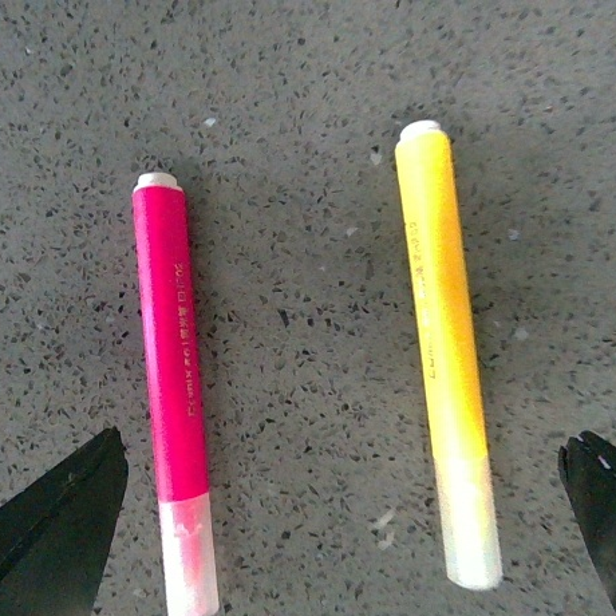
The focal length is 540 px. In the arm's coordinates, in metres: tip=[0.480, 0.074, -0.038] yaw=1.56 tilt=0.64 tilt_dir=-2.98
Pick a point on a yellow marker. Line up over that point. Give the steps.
Yellow marker: at (422, 153)
Spot straight below the gripper: (342, 424)
Gap right in the image ~ 0.022 m
Gap up in the image ~ 0.076 m
Image right, in the arm's axes = (cos(yaw), sin(yaw)) = (cos(1.56), sin(1.56)) = (0.011, 1.000)
Image up, in the arm's axes = (-sin(yaw), cos(yaw)) = (-1.000, 0.011)
Move = gap right * image right + gap up * image up = 0.022 * (0.011, 1.000) + 0.076 * (-1.000, 0.011) = (-0.076, 0.023) m
Target = tip + move = (0.480, 0.074) + (-0.076, 0.023) = (0.404, 0.097) m
Distance to move = sqrt((-0.076)**2 + 0.023**2) = 0.079 m
Lined up before moving (within 0.02 m)? 0.079 >= 0.02, so no
